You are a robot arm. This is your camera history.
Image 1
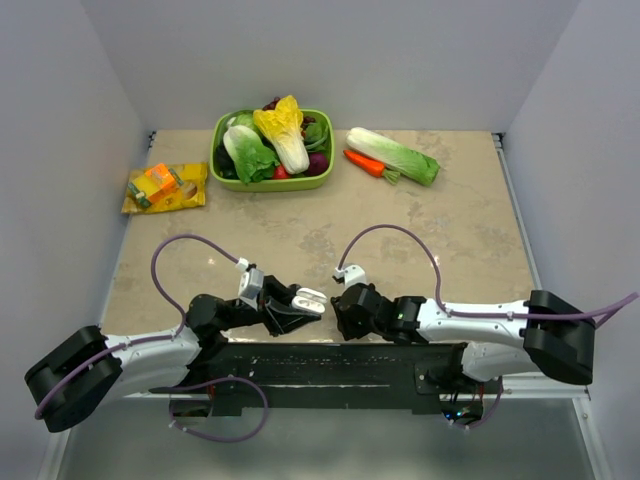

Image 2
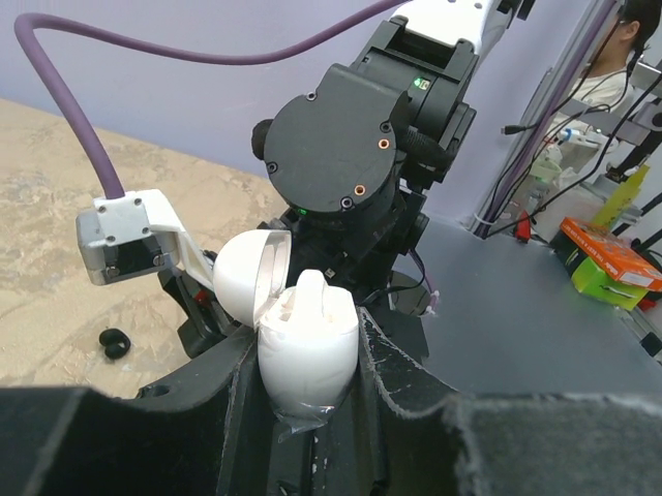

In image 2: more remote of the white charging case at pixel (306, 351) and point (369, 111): Point (369, 111).
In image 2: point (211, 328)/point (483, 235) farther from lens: Point (483, 235).
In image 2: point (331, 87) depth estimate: 16.8 cm.
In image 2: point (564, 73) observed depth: 63.1 cm.
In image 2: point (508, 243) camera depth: 79.2 cm.
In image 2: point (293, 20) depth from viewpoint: 62.3 cm.
